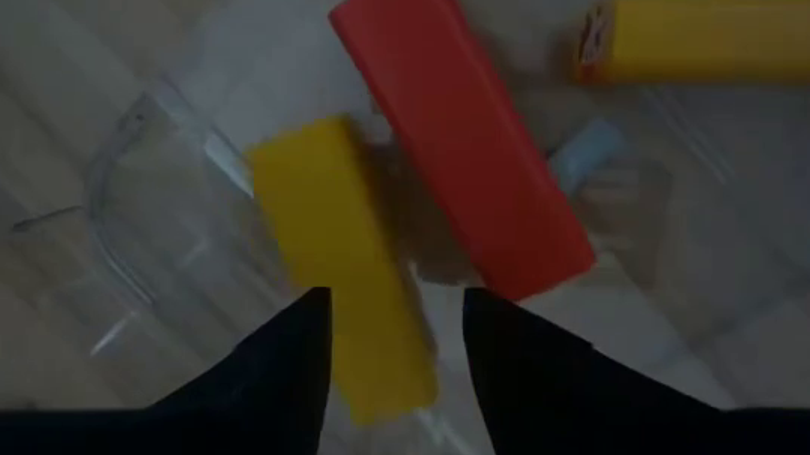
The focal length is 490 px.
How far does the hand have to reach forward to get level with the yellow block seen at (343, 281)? 0.7 cm
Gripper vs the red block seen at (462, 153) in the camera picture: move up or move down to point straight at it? up
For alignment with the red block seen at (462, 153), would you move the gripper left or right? right
